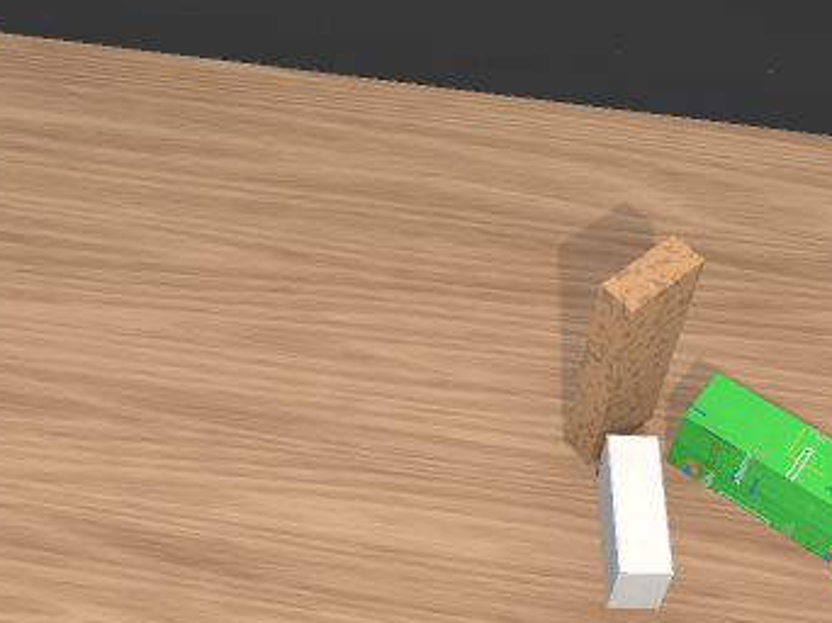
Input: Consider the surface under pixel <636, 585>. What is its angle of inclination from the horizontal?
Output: 90°
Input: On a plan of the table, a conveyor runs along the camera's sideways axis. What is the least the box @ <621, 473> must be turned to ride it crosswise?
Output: 2°
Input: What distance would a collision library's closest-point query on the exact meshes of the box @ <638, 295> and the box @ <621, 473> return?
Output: 0.2 in
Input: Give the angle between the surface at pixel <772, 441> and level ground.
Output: 0°
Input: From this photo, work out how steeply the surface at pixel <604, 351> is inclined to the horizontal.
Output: 90°
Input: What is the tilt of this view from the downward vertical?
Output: 37°
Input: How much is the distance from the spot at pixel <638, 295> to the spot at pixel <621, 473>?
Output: 3.0 in
